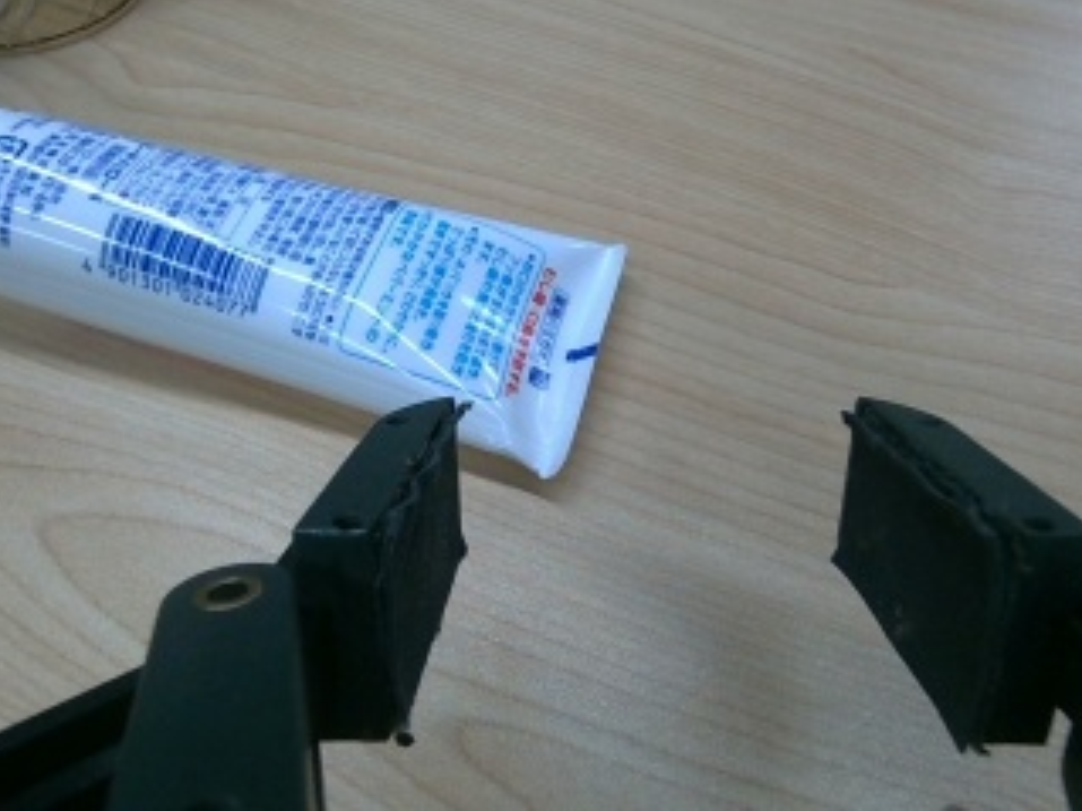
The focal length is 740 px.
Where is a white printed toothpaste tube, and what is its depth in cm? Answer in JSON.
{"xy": [381, 300], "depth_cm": 14.2}
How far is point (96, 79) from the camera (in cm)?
21.6
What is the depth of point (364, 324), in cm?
14.0
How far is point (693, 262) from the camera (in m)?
0.181
